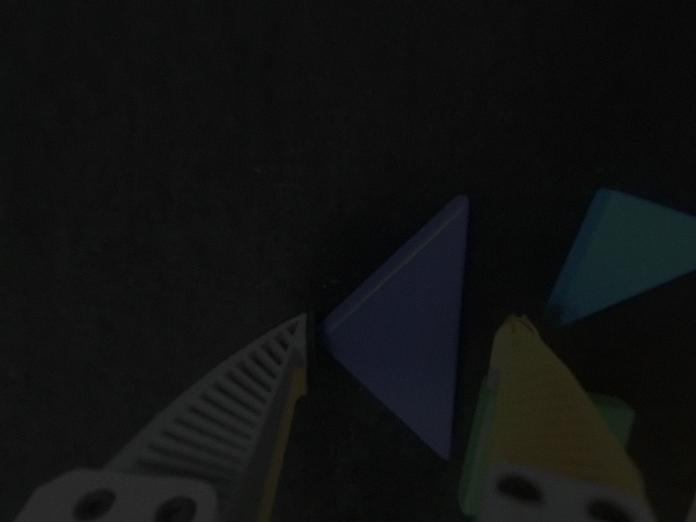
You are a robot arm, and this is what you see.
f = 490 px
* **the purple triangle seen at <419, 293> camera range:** 4.4 in
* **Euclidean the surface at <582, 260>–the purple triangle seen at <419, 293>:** 1.5 in
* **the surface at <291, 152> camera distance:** 4.6 in
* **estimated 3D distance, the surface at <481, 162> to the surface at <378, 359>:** 2.0 in
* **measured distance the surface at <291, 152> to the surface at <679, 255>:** 3.5 in
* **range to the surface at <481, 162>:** 4.5 in
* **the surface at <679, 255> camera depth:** 4.3 in
